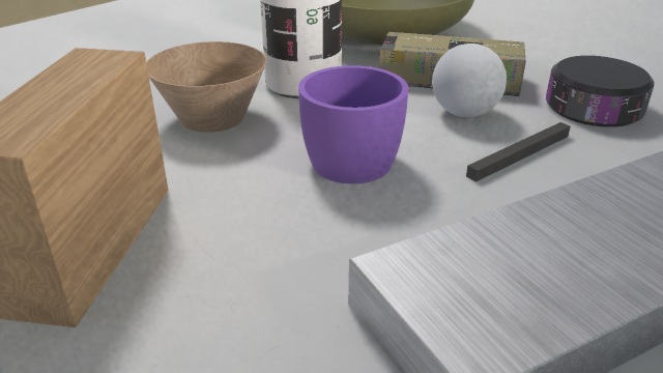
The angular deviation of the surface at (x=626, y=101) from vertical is 1°.
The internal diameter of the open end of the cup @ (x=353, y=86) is 7 cm.
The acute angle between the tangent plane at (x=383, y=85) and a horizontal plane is 89°.
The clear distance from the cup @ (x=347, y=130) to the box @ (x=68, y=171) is 10 cm.
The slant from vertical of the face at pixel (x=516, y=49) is 90°.
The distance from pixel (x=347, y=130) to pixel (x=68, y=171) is 18 cm.
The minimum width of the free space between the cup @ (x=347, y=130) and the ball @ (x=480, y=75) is 6 cm.
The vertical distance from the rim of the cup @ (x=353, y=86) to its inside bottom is 6 cm.
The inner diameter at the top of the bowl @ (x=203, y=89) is 10 cm.
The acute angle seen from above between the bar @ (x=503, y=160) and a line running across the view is 38°.
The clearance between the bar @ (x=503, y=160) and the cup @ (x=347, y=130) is 5 cm.
